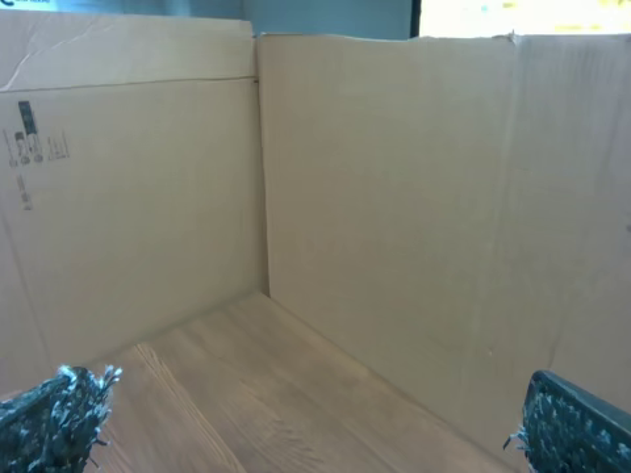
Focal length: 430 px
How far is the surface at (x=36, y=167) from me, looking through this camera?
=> 89.7 cm.
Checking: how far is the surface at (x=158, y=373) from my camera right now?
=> 108.5 cm.
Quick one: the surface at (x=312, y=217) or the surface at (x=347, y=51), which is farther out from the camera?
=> The surface at (x=312, y=217).
